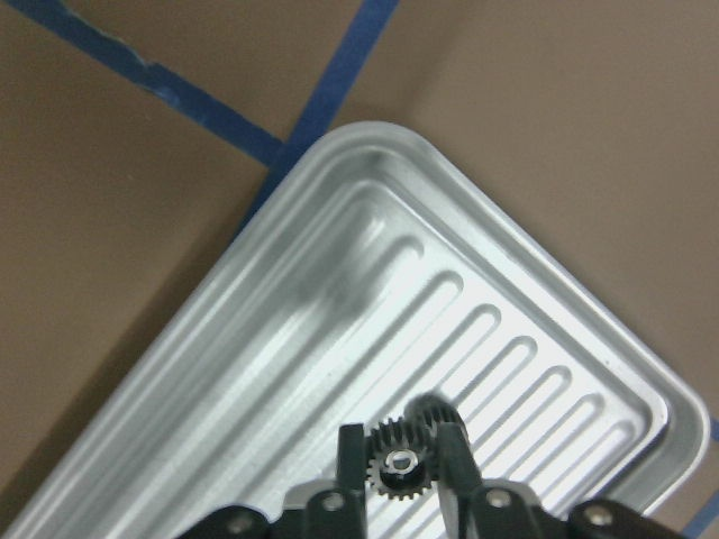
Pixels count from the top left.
From where this photo was taken, how far away is pixel (37, 440), in centimeters? Leave out the unit. Answer: 19.7
Of pixel (573, 44) and pixel (666, 367), which lies nearer to the camera? Answer: pixel (573, 44)
How far away does pixel (384, 35) sit from the point where this was shot, in centimeters? Leave out the unit. Answer: 16.9
how far away is pixel (463, 323) from the camera in this shot
In centimeters, please. Leave out the unit. Answer: 19.8
Camera-to-pixel (362, 244) range, in centimeters? Leave out the unit. Answer: 18.6
How long would a straight line from pixel (287, 352) to pixel (573, 44) be, in centimeters? Leave out the unit. Answer: 14.6
